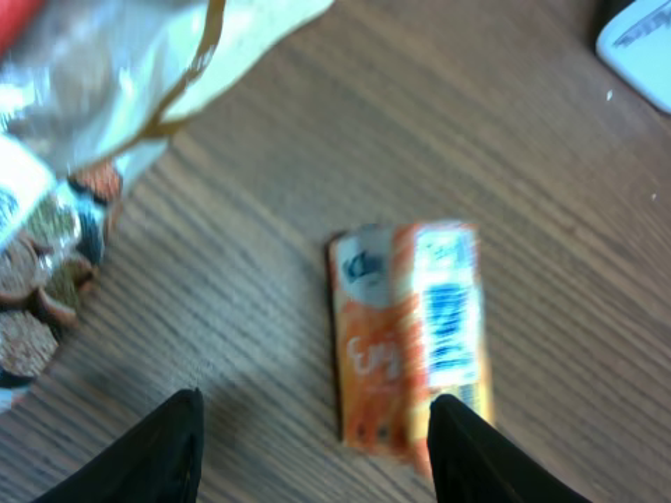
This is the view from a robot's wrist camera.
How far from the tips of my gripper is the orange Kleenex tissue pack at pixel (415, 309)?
It's 0.051 meters.
